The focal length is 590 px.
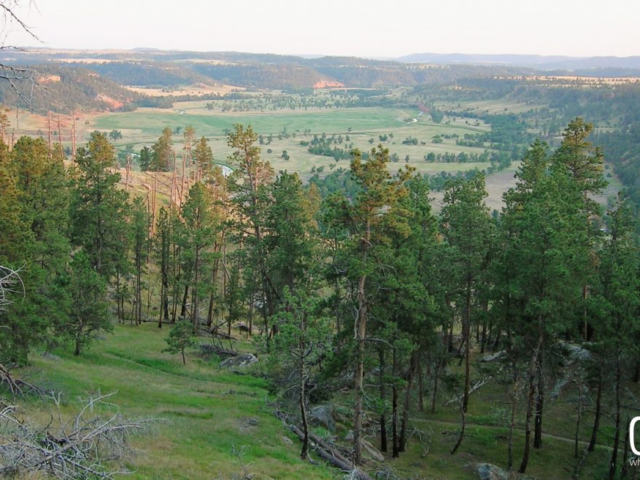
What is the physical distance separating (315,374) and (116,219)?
20360 mm

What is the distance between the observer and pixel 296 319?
19.6 m

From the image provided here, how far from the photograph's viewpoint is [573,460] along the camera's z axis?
2870 centimetres

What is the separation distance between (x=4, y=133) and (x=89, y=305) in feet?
190

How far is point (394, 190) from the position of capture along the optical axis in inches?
893

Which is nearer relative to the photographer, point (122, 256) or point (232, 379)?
point (232, 379)

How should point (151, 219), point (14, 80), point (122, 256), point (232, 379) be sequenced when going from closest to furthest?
point (14, 80)
point (232, 379)
point (122, 256)
point (151, 219)

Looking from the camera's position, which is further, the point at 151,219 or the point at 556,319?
the point at 151,219

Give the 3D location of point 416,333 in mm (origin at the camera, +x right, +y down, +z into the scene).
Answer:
(4376, 4243, 26486)

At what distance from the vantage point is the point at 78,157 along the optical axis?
42.9 metres

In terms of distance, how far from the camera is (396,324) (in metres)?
24.8

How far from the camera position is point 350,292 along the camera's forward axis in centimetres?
2497

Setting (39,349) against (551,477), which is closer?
(551,477)

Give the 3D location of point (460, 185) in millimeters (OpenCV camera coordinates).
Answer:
(8538, -3350, 35692)

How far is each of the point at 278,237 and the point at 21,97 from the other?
26.7 metres

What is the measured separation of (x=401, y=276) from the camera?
24106mm

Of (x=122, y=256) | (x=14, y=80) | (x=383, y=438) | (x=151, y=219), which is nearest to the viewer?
(x=14, y=80)

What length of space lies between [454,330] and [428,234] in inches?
1200

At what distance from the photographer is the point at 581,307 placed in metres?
29.3

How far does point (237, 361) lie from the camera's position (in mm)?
39060

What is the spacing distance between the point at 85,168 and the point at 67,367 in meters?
15.2

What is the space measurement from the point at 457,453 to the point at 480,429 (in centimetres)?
389

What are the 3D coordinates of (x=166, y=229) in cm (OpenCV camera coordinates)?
(-1210, -81, 4629)
